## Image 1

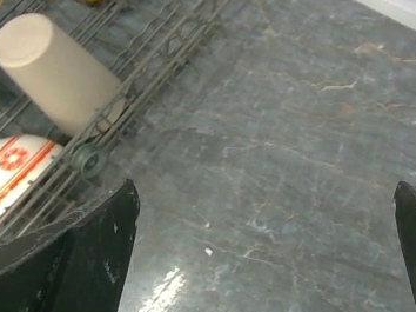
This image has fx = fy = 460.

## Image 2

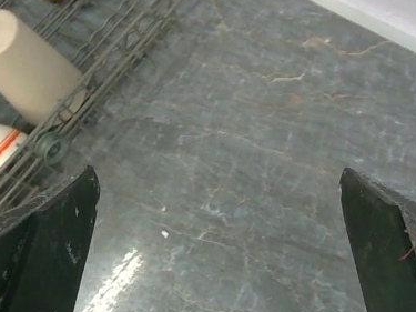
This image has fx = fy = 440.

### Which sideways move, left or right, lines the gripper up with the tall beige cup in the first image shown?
left

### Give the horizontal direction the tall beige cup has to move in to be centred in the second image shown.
right

